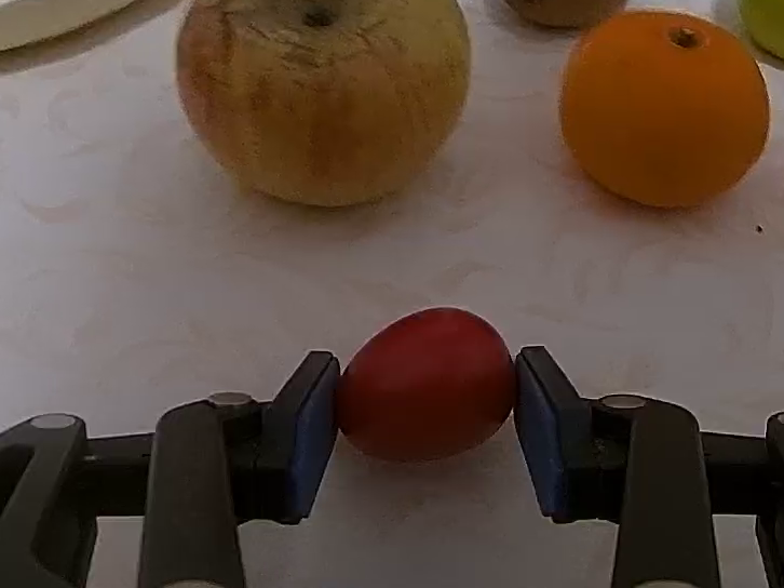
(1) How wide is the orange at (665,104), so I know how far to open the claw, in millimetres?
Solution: approx. 56 millimeters
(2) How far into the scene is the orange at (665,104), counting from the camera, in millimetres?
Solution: approx. 193 millimeters
